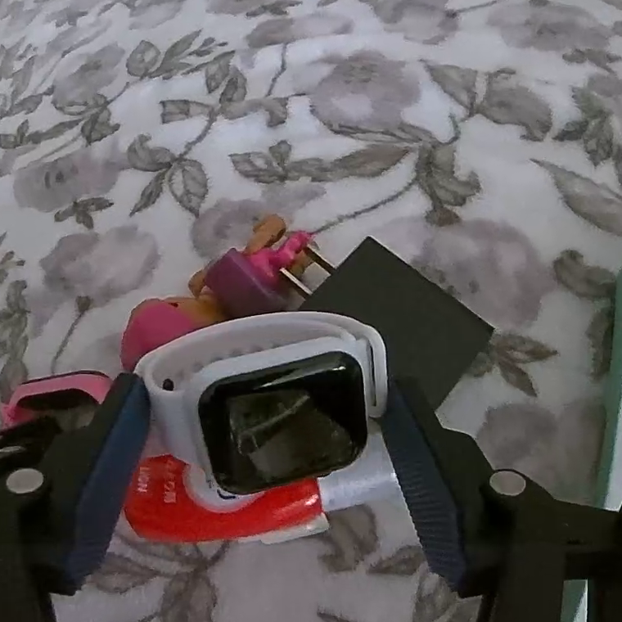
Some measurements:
Operator: the white smartwatch, width
Report lengths in cm.
Robot: 5.1cm
Operator: Depth estimate for the white smartwatch, please. Report lengths in cm.
Robot: About 9.9cm from the camera.
